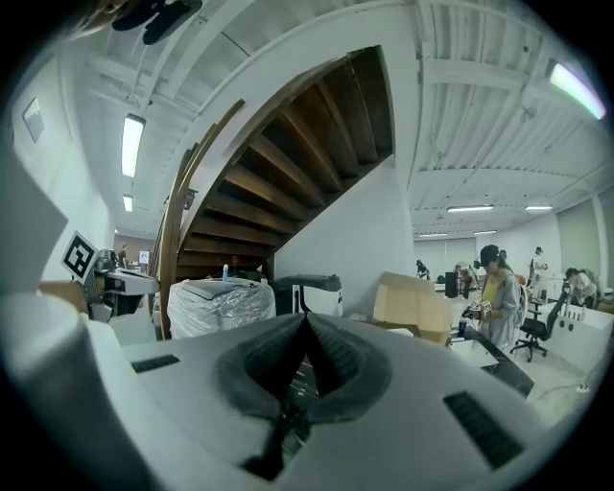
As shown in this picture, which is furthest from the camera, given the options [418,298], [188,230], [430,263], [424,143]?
[430,263]

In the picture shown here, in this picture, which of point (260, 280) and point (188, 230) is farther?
point (260, 280)

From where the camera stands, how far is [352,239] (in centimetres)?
162.2

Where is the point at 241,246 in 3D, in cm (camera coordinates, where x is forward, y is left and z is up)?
(170.3, 80.2, -3.3)

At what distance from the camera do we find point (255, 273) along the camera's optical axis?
5.748ft

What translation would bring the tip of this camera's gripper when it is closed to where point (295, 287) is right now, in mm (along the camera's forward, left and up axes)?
(1174, 85, -338)

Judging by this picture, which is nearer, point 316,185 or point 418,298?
point 418,298

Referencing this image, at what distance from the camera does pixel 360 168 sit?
152.3cm

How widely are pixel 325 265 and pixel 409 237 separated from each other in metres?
1.04

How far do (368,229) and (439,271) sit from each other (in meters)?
5.49

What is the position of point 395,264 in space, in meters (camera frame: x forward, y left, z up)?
(1.417, -0.973, -0.217)

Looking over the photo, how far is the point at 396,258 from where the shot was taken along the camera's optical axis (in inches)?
55.80

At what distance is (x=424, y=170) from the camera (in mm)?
1693

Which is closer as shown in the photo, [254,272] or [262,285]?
[262,285]

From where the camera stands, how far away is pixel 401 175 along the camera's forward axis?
5.269 ft

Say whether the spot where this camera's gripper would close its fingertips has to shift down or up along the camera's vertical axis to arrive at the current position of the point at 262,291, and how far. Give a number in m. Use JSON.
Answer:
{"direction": "down", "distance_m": 0.223}

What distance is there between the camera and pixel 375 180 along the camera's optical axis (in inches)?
60.09

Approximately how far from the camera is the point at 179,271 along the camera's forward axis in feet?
4.26

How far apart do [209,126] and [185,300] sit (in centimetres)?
136.8

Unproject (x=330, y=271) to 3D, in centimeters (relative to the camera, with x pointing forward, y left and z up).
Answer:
(171.8, -29.6, -33.5)

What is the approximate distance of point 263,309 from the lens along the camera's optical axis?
30.61 inches

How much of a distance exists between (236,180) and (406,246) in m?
1.71

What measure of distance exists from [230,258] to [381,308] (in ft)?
5.67

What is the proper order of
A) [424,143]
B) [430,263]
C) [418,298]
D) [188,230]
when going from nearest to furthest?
1. [418,298]
2. [188,230]
3. [424,143]
4. [430,263]

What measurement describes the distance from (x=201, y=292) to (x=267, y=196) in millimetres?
889

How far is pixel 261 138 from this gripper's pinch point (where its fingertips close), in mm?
1067

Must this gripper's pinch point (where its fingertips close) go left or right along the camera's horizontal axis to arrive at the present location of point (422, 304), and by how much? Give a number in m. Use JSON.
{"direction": "right", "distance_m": 0.782}
